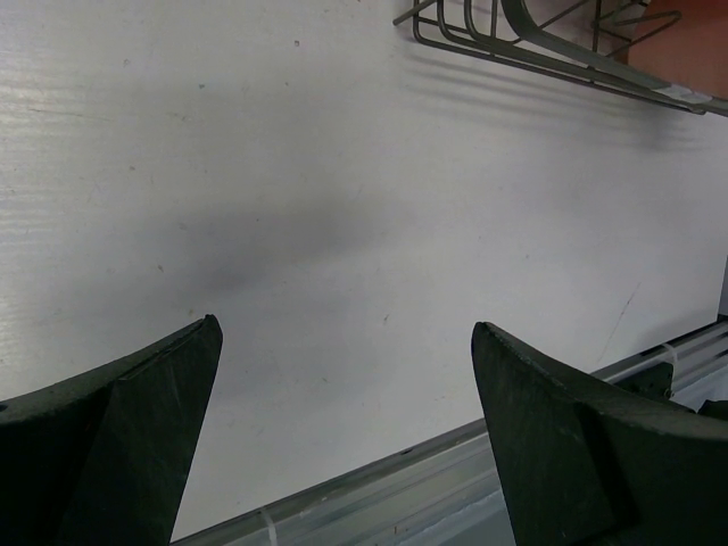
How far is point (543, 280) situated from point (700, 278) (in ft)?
1.024

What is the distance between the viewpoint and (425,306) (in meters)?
0.329

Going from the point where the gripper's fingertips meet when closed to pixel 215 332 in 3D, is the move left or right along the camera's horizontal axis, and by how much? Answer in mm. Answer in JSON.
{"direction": "left", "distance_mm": 43}

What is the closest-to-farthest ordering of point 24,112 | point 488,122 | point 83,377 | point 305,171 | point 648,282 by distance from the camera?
point 83,377 → point 24,112 → point 305,171 → point 488,122 → point 648,282

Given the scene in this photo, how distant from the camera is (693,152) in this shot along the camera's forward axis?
19.20 inches

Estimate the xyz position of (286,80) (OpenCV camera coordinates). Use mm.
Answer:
(-42, -108, 245)

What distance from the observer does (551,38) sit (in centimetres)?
18.6

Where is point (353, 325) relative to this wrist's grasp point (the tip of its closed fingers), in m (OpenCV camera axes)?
(0.000, 0.016, 0.149)

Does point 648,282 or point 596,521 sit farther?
point 648,282

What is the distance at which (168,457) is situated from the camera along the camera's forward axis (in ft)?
0.364

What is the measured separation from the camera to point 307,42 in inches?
9.75

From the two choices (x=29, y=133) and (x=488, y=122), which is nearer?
(x=29, y=133)

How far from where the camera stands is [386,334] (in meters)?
0.315

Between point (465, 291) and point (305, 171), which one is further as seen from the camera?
point (465, 291)

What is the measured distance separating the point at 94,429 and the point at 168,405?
3.0cm

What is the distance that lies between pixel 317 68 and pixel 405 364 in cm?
20.7

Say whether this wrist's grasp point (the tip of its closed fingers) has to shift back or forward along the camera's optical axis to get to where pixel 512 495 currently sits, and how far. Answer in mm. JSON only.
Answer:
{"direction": "back", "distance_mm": 39}

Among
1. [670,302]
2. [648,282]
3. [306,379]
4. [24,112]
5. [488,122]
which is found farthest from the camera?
[670,302]

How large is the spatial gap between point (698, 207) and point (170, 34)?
579 mm

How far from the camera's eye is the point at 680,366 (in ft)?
1.863

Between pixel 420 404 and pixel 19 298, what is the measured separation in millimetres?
262

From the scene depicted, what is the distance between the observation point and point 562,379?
0.307 feet

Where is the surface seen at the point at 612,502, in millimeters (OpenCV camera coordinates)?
(38, 34, 66)

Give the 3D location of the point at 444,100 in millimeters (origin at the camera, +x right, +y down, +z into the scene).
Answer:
(56, -119, 302)

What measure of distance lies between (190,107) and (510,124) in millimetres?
232

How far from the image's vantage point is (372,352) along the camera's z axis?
12.24 inches

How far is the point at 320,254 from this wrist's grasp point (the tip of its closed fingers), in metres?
0.132
